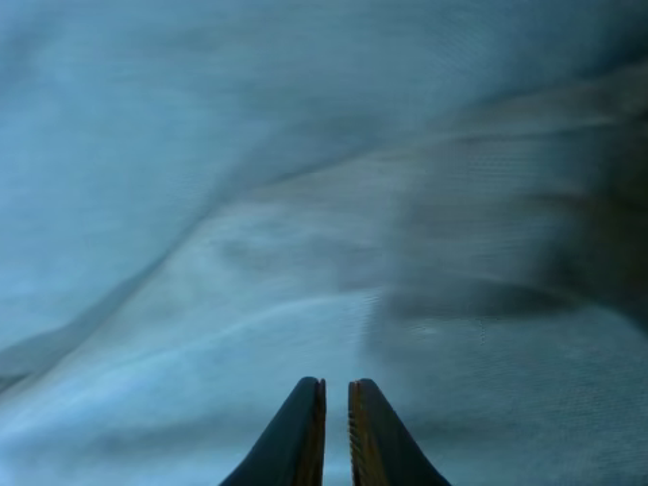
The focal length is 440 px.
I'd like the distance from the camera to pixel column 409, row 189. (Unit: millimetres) 114
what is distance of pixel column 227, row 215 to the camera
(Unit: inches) 6
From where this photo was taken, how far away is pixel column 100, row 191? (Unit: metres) 0.16
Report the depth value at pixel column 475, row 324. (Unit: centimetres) 12
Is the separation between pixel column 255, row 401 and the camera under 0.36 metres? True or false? True
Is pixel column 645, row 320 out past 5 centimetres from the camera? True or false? True
